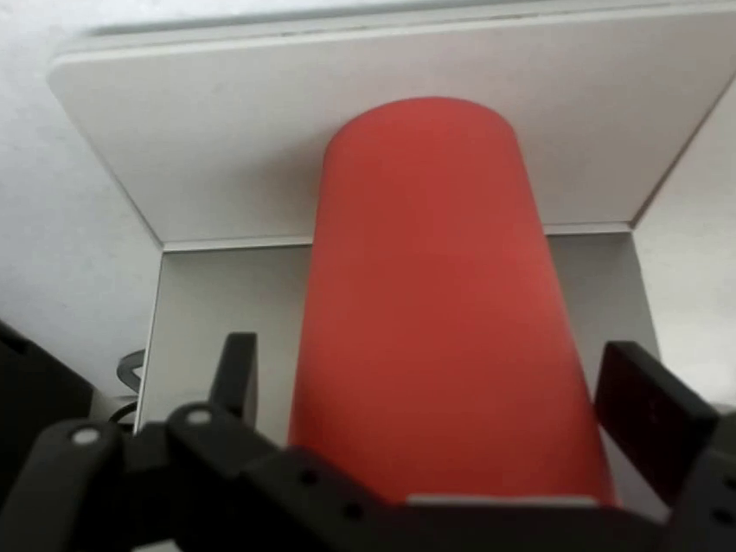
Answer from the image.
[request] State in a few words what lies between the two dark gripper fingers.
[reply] a red cup-like object
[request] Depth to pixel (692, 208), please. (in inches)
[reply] 10.9
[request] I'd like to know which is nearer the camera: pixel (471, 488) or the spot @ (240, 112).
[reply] pixel (471, 488)
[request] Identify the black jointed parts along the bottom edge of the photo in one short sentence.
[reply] They are parts of the gripper, including its fingers.
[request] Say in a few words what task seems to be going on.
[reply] gripping a tapered object
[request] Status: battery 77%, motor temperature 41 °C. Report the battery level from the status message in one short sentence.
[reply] The battery level is 77%.
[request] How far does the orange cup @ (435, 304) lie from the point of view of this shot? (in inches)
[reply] 5.6
